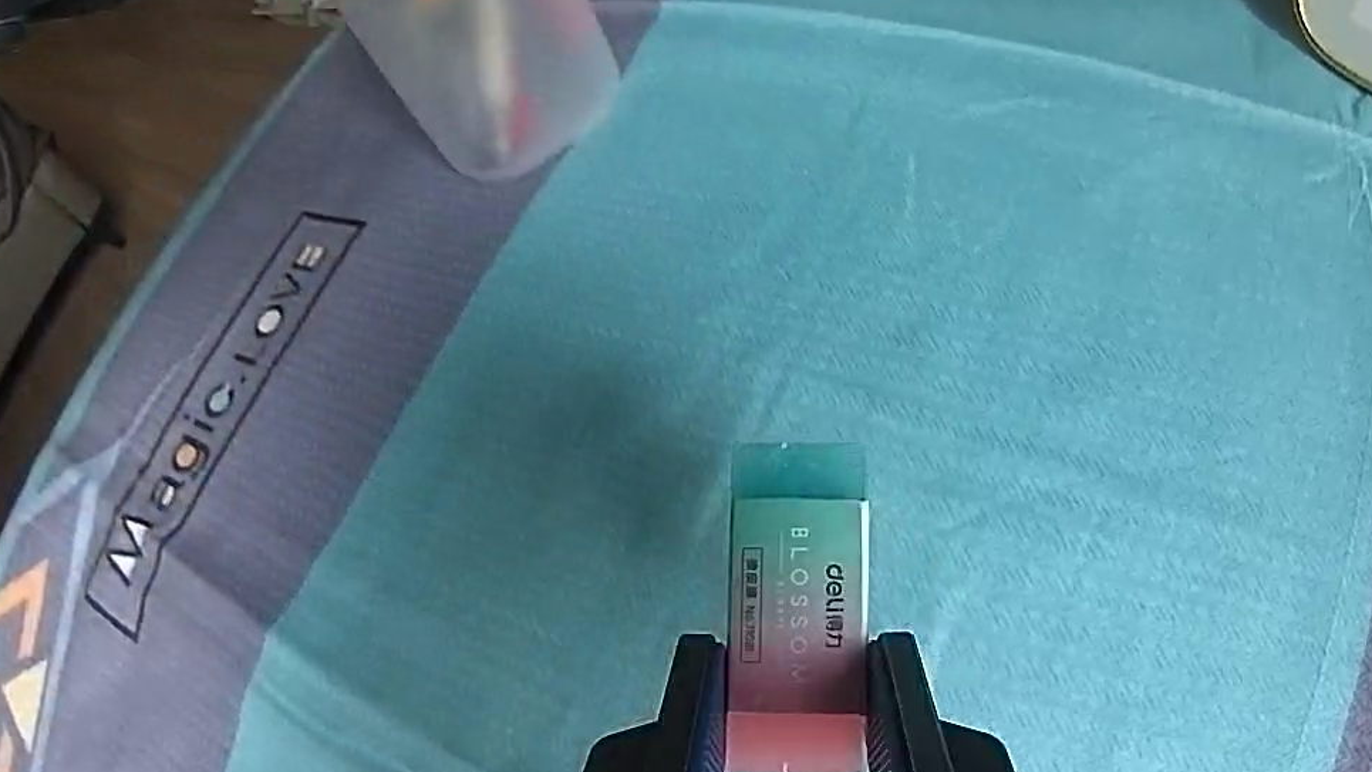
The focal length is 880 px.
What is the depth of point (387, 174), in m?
0.281
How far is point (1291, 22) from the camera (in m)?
0.235
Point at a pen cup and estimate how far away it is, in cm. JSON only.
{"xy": [472, 10], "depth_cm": 21.0}
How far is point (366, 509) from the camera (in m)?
0.223
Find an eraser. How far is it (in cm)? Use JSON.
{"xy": [796, 498], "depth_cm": 12.7}
